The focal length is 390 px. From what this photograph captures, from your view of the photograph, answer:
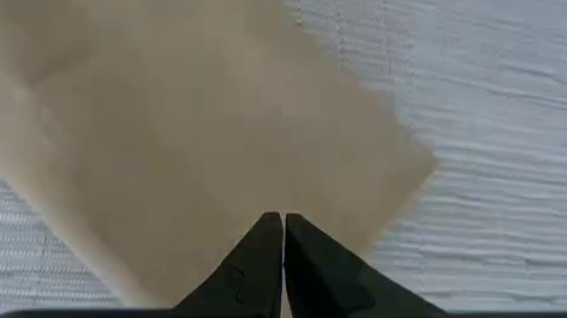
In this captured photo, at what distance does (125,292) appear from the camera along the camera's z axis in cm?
12.3

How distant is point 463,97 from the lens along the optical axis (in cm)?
19.3

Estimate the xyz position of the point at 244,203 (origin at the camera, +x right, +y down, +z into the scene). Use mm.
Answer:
(-15, 16, 142)

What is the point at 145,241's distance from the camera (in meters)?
0.128

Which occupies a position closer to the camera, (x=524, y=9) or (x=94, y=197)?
(x=94, y=197)

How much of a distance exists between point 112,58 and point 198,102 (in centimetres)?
3.6

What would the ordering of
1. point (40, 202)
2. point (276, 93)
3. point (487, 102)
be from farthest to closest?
point (487, 102), point (276, 93), point (40, 202)

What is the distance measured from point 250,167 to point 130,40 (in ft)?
0.219

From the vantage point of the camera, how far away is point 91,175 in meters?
0.127

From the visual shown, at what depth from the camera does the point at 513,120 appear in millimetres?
200

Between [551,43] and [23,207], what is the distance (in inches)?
10.38

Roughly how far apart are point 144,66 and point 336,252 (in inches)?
4.06

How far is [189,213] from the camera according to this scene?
135 mm

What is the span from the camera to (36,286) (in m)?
0.116

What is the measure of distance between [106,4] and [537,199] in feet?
0.683

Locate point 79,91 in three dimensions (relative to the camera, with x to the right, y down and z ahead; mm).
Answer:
(-72, -24, 132)

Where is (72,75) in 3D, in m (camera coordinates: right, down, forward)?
(-0.076, -0.030, 0.133)

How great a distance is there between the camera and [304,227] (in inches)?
3.75

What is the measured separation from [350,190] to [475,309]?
0.236 feet

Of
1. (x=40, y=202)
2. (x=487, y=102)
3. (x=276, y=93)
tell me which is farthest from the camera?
(x=487, y=102)

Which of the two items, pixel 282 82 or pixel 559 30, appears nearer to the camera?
pixel 282 82

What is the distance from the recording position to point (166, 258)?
129 mm
